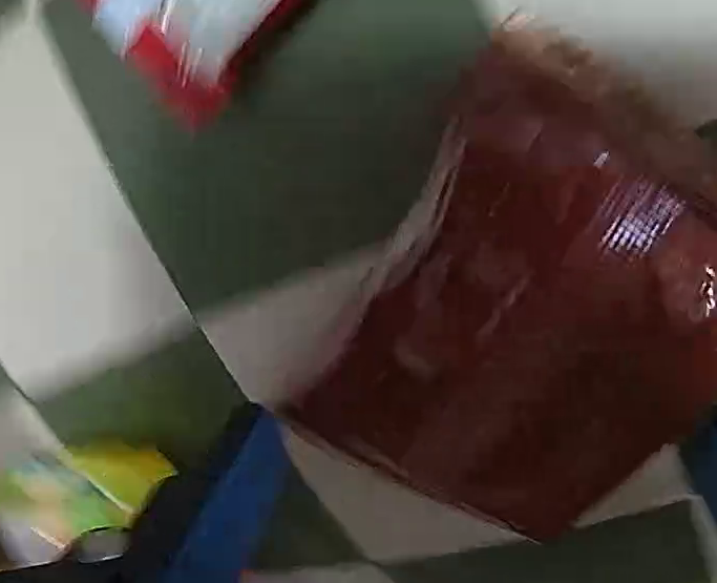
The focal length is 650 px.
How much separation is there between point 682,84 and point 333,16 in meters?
0.065

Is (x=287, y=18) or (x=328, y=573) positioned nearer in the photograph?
(x=287, y=18)

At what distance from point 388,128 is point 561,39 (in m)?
0.036

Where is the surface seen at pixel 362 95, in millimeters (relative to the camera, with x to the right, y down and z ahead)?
(0, -37, 117)

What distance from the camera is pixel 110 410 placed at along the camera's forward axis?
0.601ft

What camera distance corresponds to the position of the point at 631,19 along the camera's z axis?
9.6cm

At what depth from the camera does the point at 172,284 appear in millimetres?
152

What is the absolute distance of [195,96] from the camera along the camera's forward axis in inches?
4.77

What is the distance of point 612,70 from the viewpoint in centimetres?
10.0

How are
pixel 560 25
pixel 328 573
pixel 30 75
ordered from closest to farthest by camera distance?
pixel 560 25 → pixel 30 75 → pixel 328 573

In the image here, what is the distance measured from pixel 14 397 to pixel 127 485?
5.8cm

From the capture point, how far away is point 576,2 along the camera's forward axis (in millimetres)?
97

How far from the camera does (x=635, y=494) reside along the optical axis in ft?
0.461

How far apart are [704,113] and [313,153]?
7.5 cm

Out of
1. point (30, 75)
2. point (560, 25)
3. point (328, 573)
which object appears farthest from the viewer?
point (328, 573)

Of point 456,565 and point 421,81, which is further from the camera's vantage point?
point 456,565

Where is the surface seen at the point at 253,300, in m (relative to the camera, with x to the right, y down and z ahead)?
(-0.024, 0.002, 0.147)

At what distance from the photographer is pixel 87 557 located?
0.259 ft

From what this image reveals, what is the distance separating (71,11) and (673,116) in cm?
13.0

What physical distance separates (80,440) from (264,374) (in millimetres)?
86

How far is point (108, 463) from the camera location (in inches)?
7.16

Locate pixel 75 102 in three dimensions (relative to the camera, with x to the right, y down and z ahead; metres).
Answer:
(-0.069, -0.042, 0.137)

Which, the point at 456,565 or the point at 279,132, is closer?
the point at 279,132
